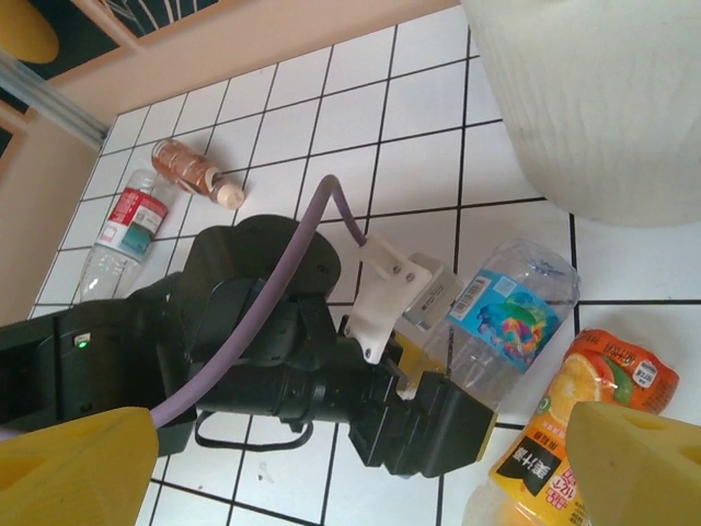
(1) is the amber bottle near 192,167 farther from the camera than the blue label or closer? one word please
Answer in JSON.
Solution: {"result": "farther"}
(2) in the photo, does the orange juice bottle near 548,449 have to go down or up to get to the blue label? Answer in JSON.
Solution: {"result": "up"}
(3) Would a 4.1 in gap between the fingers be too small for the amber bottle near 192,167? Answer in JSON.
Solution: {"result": false}
